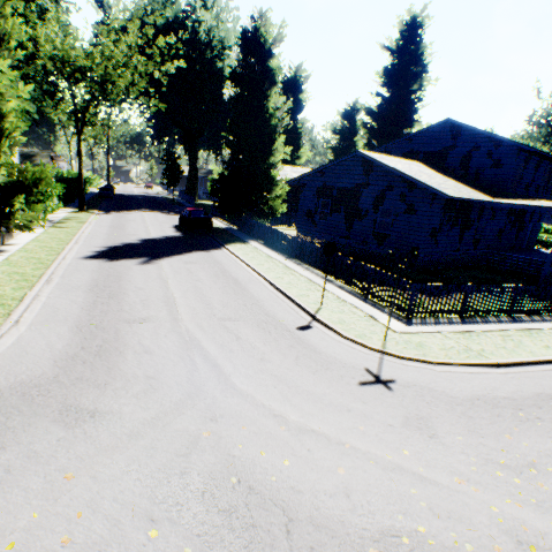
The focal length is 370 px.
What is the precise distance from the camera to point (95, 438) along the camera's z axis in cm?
542

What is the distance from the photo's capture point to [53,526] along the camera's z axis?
12.9ft

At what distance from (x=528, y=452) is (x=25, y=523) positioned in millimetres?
7922

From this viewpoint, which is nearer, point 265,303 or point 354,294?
point 265,303

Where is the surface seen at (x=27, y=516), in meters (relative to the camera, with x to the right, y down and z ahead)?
(-2.99, 2.89, 3.98)

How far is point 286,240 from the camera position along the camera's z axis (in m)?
23.5

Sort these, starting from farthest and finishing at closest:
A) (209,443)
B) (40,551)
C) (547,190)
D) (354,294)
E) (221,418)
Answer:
(547,190)
(354,294)
(221,418)
(209,443)
(40,551)

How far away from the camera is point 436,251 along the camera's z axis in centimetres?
2390

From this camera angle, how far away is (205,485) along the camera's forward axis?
4874 millimetres

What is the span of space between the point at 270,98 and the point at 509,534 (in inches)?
1137

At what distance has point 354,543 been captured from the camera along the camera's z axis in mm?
4390

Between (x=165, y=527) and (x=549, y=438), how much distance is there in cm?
720

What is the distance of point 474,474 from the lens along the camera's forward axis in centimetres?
596

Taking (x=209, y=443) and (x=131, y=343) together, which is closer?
(x=209, y=443)

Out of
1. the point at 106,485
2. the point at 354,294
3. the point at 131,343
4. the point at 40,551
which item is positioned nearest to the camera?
the point at 40,551

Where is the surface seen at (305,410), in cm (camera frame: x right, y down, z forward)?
(55, 261, 701)

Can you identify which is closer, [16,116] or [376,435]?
[376,435]

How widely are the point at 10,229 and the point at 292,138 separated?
146 ft

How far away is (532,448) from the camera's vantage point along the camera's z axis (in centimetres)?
687

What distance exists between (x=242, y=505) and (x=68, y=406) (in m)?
3.61

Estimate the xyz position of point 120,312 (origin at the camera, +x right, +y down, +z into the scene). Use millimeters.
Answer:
(-4724, 1127, 10697)

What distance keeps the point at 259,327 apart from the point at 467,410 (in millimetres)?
5573

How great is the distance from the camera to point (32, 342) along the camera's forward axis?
815 cm
